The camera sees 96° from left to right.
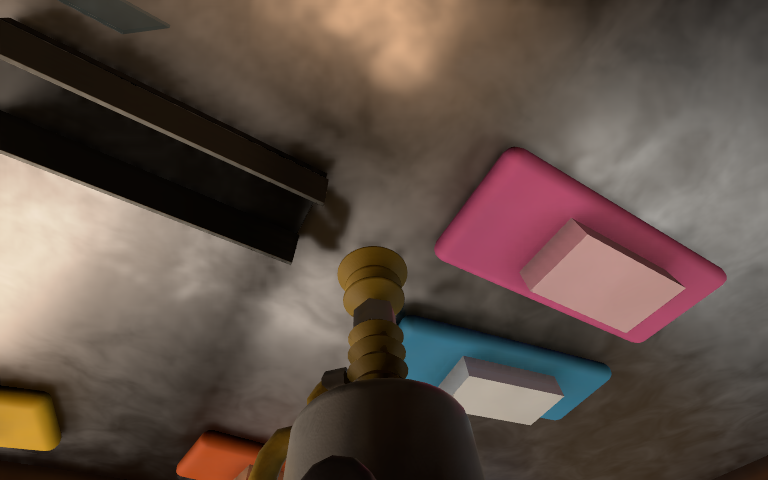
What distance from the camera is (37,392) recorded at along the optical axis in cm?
38.4

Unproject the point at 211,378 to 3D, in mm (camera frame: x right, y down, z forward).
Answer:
(-197, 158, 397)

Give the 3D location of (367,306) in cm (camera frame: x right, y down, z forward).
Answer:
(-0.5, 2.0, 10.3)

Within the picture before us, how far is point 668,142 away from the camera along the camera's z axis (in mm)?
266

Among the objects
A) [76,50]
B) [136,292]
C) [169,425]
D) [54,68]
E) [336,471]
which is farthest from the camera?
[169,425]

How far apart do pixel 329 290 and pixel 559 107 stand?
242 millimetres

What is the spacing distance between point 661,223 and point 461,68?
0.23 meters

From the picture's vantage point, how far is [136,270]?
1.004 feet

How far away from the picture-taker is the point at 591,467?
58.9cm

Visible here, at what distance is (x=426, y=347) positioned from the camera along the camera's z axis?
1.158 feet

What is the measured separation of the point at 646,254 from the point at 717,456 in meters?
0.57

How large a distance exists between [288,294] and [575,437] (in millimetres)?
492

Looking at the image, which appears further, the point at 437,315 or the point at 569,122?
the point at 437,315

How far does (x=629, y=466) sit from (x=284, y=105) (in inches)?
30.35

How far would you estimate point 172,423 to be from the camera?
1.458 feet

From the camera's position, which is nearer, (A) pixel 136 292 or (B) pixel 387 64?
(B) pixel 387 64

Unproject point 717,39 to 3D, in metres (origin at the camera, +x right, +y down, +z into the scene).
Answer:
(0.218, -0.131, 0.227)

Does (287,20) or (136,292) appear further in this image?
(136,292)

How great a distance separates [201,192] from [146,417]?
349 mm

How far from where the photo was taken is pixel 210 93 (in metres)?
0.23

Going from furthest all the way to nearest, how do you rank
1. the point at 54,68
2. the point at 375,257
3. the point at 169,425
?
the point at 169,425 > the point at 54,68 > the point at 375,257

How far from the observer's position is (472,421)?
0.48 metres

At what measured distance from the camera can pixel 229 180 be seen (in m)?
0.26
